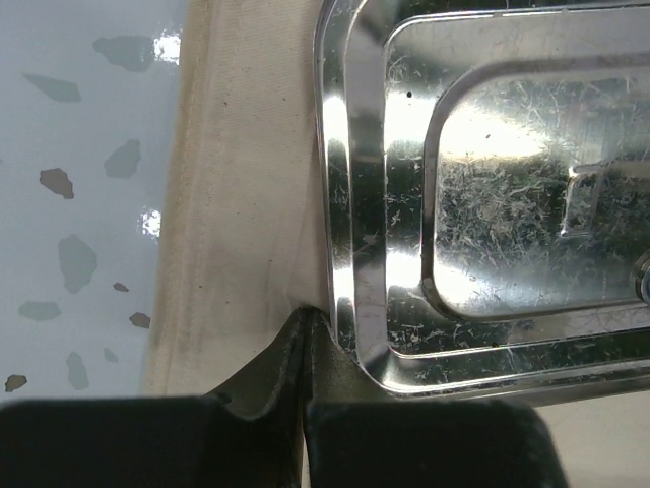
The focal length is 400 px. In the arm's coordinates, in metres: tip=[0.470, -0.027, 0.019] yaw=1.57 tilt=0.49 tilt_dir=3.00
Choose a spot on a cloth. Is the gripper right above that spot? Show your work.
Cloth: at (244, 203)
Going straight down, the gripper lands at: (309, 312)
Error right in the image: about -0.022 m
Error up in the image: about 0.042 m
Image right, in the arm's axes = (cos(yaw), sin(yaw)) = (cos(1.57), sin(1.57)) = (0.001, 1.000)
Image up, in the arm's axes = (-sin(yaw), cos(yaw)) = (-1.000, 0.001)
Move = error right * image right + error up * image up = -0.022 * (0.001, 1.000) + 0.042 * (-1.000, 0.001) = (-0.042, -0.022) m
Target = tip + move = (0.470, -0.027) + (-0.042, -0.022) = (0.428, -0.049) m
Length of the move = sqrt((-0.042)^2 + (-0.022)^2) = 0.047 m
Lined up (within 0.02 m)? 0.047 >= 0.02, so no
